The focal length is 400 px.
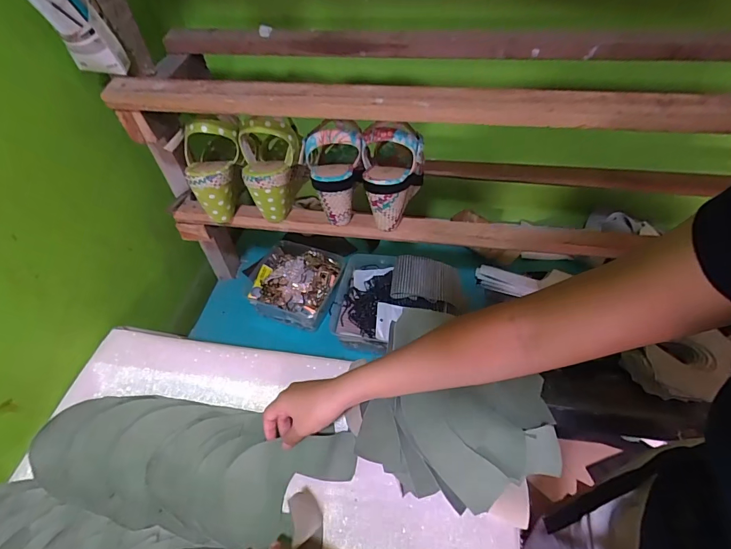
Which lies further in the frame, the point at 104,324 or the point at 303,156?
the point at 104,324

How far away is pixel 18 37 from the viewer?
1.455 feet

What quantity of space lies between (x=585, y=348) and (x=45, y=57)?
0.663 m

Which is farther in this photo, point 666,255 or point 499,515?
point 499,515

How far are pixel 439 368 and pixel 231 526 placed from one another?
0.298 meters

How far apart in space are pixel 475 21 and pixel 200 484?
2.654 ft

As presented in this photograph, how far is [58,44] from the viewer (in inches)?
18.75

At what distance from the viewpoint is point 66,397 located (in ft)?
1.806

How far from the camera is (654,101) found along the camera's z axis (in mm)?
415

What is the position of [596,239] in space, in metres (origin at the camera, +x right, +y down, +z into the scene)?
(0.319, -0.048, 0.548)

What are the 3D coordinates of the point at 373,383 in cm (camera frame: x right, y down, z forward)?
(0.8, 11.6, 42.0)

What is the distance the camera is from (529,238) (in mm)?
566

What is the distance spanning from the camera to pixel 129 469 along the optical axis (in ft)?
1.605

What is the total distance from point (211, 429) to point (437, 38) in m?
0.598

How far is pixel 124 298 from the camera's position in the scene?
65.6cm

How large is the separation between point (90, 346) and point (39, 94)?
0.347m

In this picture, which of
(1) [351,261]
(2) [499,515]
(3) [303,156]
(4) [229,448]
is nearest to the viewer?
(2) [499,515]

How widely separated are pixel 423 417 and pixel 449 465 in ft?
0.190

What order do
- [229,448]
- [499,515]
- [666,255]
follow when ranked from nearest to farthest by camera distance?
[666,255]
[499,515]
[229,448]

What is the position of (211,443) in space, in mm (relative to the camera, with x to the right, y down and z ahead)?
(-195, 213, 500)

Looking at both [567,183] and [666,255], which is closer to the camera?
[666,255]

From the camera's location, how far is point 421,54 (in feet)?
1.788

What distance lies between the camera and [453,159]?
0.705 m
